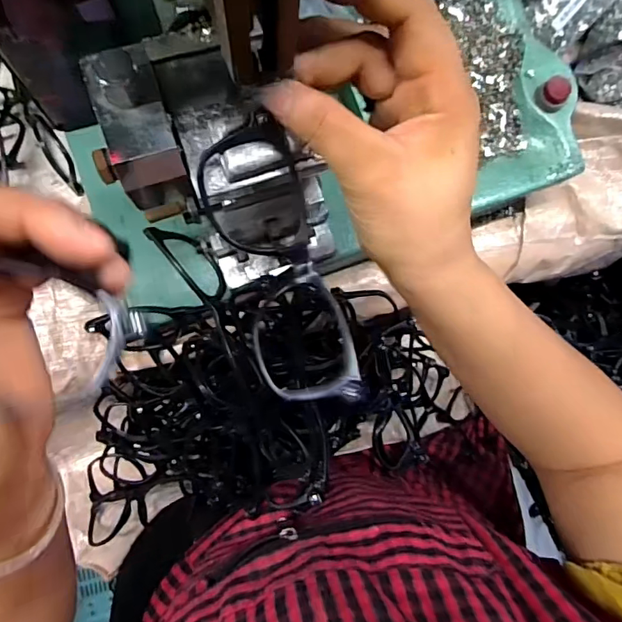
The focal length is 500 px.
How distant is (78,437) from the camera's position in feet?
1.80

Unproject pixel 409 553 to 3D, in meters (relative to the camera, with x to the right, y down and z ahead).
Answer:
(0.055, 0.135, 0.275)

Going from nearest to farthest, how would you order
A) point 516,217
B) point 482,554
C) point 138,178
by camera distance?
point 138,178 < point 482,554 < point 516,217

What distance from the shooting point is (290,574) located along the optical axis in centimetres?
27.1

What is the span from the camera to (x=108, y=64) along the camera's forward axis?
21.4 centimetres

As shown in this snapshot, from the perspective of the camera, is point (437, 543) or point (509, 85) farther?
point (509, 85)

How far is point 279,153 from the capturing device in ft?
0.77

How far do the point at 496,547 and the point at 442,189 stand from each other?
8.44 inches

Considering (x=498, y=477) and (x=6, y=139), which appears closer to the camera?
(x=6, y=139)

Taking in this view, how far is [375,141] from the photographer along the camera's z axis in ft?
0.66

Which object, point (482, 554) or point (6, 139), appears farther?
point (6, 139)

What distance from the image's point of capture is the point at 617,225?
457mm

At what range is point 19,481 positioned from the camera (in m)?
0.19

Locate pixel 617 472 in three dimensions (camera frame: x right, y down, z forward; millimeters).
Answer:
(188, 99, 303)

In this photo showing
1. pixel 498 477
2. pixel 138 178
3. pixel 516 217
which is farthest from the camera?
pixel 498 477

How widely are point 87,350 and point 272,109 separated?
0.27m

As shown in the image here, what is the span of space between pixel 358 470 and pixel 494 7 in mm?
397

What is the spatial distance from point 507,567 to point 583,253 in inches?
12.19

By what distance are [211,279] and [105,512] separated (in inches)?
11.08

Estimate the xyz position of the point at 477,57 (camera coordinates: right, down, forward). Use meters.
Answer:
(0.128, -0.194, 0.379)

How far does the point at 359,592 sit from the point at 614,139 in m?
0.44

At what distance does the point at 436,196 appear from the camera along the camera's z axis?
0.692ft

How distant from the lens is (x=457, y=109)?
0.20m
